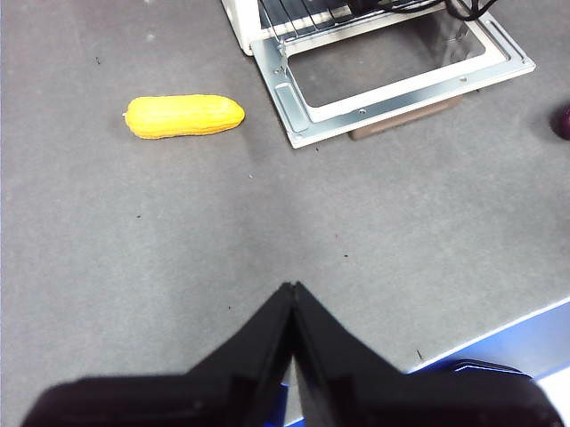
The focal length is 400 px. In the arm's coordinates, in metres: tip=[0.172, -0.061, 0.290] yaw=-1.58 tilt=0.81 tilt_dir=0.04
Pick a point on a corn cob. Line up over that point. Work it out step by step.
Corn cob: pixel (184, 116)
Where the gripper would land: (309, 379)
Gap right in the picture ≈ -0.136 m
Gap up in the picture ≈ 0.277 m
Picture right, in the arm's axes = (cos(yaw), sin(yaw)) = (cos(-1.58), sin(-1.58)) = (-0.009, -1.000)
Picture up, in the arm's axes = (-sin(yaw), cos(yaw)) = (1.000, -0.009)
Move = gap right · picture right + gap up · picture up = -0.136 · (-0.009, -1.000) + 0.277 · (1.000, -0.009) = (0.278, 0.134) m
New position = tip + move = (0.172, -0.061) + (0.278, 0.134) = (0.450, 0.073) m
Length of the move = √(0.278² + 0.134²) = 0.309 m
Lined up before the move (within 0.02 m)? 0.309 ≥ 0.02, so no
